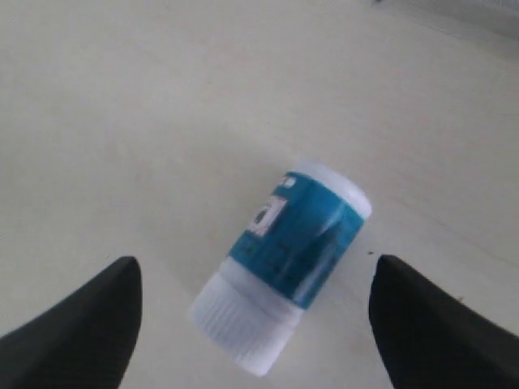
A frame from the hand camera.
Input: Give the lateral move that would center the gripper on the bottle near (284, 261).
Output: right: 0.4 in
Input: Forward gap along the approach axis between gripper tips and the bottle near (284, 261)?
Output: 0.5 in
